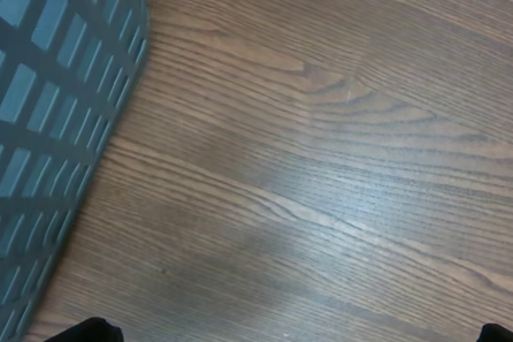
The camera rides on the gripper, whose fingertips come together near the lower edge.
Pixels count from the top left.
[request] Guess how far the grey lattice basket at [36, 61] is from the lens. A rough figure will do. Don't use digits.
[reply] seventeen centimetres
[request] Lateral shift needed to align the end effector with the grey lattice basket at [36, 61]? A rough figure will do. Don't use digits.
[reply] twelve centimetres left
